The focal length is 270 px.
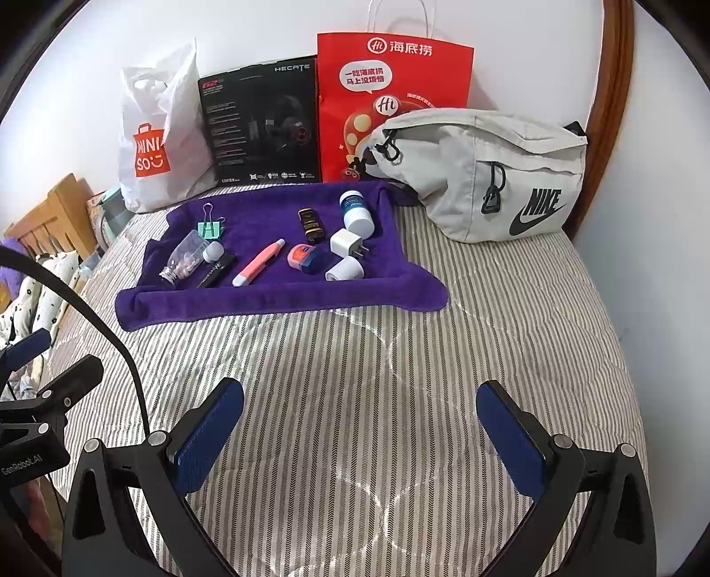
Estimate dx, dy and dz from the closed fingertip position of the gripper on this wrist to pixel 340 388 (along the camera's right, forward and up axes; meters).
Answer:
(-0.019, 0.104, -0.040)

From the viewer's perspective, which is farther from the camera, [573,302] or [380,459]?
[573,302]

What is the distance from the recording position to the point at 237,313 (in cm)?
27.5

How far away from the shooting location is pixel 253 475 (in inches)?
7.08

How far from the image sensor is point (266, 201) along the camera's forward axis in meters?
0.384

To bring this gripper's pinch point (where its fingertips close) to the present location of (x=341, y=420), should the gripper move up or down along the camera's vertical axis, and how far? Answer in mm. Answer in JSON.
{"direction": "down", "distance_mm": 63}

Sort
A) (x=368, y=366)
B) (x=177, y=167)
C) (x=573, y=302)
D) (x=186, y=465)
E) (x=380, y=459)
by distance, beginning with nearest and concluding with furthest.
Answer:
(x=186, y=465) < (x=380, y=459) < (x=368, y=366) < (x=573, y=302) < (x=177, y=167)

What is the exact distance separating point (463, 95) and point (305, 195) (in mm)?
294

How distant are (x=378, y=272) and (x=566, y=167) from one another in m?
0.357

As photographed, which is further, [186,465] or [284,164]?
[284,164]

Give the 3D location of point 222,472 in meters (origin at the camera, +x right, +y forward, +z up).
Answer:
(-0.119, 0.178, -0.146)

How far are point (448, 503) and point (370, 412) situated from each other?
10.7cm

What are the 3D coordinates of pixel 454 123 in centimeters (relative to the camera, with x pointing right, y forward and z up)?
(10.5, 24.6, 20.2)

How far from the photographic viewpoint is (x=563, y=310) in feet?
0.956

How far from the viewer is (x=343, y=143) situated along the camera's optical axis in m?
0.375

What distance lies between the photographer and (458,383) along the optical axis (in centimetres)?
23.6

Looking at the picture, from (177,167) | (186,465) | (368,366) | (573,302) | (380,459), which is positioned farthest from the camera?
(177,167)

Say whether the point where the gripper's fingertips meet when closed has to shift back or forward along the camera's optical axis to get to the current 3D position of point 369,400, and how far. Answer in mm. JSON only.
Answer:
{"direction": "forward", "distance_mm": 98}

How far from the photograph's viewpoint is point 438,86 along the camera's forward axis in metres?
0.295

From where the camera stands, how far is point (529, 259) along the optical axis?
1.145 ft

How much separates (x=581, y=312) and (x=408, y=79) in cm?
40.9

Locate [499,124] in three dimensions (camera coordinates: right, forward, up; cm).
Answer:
(17.3, 25.4, 22.2)

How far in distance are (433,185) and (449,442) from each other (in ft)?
0.972

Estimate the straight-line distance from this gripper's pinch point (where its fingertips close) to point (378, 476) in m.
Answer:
0.116

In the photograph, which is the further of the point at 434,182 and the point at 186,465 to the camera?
the point at 434,182

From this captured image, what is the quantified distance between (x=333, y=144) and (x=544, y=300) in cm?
38.7

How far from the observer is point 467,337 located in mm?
267
